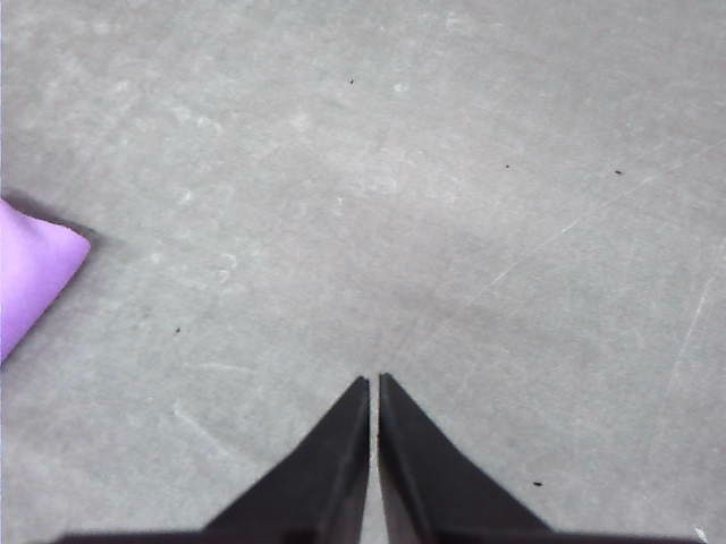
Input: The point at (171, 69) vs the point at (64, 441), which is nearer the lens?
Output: the point at (64, 441)
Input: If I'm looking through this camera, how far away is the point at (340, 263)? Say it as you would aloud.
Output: fourteen inches
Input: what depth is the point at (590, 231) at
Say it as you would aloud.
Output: fifteen inches
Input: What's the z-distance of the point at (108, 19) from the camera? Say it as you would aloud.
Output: seventeen inches
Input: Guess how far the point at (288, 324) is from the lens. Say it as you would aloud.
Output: fourteen inches
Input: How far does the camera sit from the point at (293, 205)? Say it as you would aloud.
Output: fifteen inches
